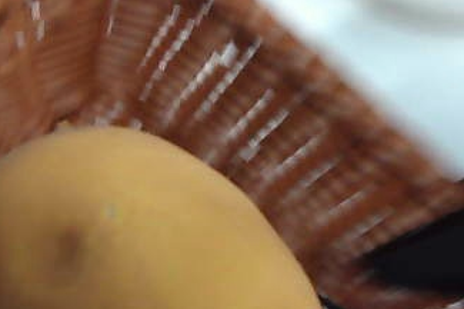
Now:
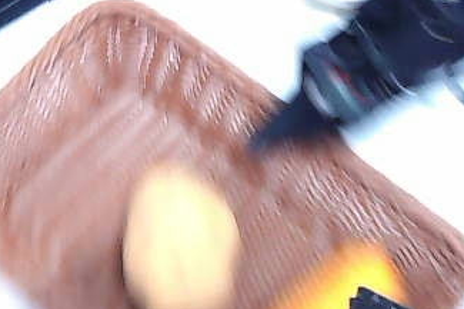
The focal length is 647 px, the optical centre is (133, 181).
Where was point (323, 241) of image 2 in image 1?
out of view
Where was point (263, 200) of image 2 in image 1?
hidden
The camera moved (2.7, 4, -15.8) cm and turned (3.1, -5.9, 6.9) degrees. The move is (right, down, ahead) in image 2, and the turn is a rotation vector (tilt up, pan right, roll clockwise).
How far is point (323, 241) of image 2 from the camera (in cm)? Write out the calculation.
Same point in image 1: out of view, so can't triangulate
Depth: about 47.2 cm
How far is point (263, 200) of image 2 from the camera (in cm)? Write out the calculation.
Same point in image 1: hidden, so can't triangulate
Depth: about 48.9 cm
